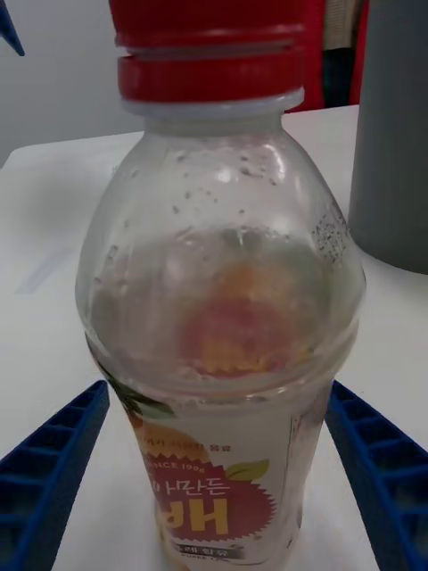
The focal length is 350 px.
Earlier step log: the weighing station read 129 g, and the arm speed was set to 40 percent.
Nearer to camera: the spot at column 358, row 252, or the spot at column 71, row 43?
spot at column 358, row 252
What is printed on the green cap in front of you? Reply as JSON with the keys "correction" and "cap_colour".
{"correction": "The cap is not green, and no print can be made out on it.", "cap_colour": "red"}
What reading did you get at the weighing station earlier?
The weighing station read 129 g.
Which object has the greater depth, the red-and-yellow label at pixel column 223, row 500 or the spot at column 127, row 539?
spot at column 127, row 539
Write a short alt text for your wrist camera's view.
A clear bottle with a red cap and a printed label stands upside-down in the view's lettering, between two dark blue gripper fingers over a white surface.
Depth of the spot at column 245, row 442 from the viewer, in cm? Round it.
8
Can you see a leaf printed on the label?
Yes, a green leaf.
